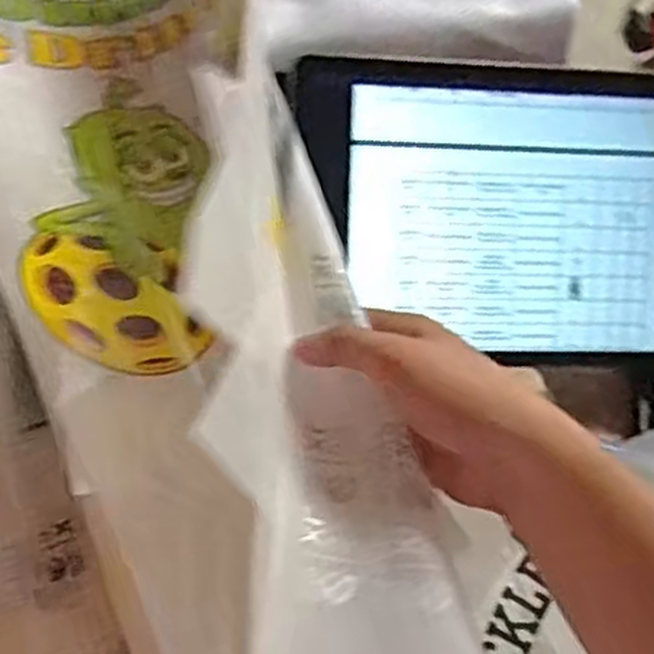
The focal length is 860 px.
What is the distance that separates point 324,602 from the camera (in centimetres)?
33.6

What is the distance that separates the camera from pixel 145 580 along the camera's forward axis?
39.2cm

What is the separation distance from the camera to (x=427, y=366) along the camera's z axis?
360 mm

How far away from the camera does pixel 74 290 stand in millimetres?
481

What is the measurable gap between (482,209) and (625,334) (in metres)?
0.11

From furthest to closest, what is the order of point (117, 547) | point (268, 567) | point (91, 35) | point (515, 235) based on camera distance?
point (91, 35) → point (515, 235) → point (117, 547) → point (268, 567)

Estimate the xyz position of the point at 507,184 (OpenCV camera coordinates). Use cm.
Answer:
(10.1, -8.0, 49.5)

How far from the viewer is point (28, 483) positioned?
17.17 inches

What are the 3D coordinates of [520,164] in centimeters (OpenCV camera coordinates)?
(10.8, -9.1, 49.4)

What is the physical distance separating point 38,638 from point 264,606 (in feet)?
0.48

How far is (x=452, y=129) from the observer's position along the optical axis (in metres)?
0.48

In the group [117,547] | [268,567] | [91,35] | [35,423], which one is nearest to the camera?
[268,567]

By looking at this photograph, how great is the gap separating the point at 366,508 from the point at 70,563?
0.17m

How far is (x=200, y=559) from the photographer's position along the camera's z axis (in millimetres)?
412

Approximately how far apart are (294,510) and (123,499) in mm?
103

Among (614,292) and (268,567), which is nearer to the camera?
(268,567)

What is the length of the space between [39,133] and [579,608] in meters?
0.43

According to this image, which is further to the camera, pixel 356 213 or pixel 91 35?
pixel 91 35

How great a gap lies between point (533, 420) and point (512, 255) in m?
0.17

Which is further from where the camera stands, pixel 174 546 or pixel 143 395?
pixel 143 395

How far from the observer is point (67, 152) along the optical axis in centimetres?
55.9

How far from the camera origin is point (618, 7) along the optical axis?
78.6 cm

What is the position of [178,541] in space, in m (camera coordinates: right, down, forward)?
(-0.072, 0.104, 0.410)
